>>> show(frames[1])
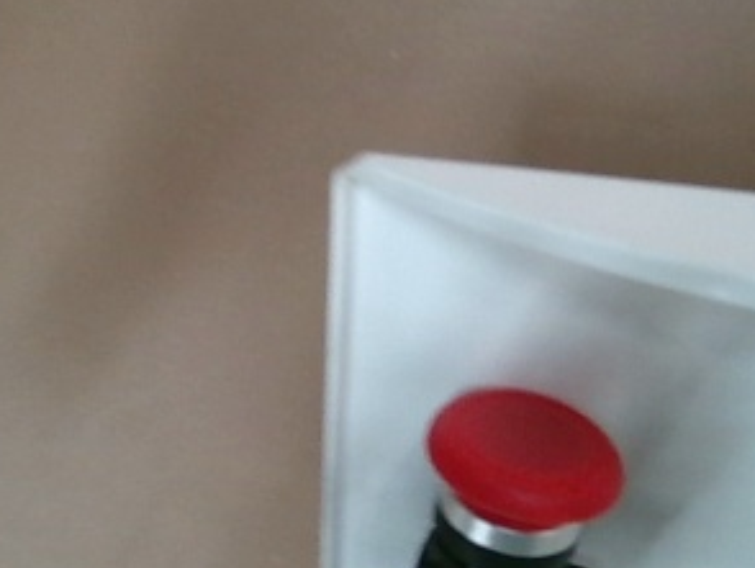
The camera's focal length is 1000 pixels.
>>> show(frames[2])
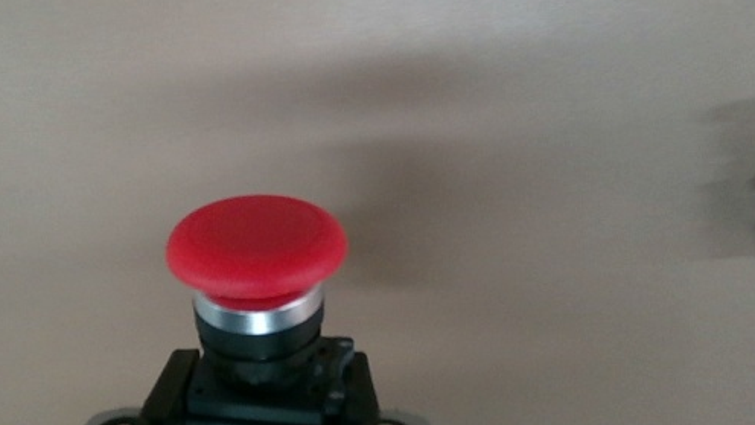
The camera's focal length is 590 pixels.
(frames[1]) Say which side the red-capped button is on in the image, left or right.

right

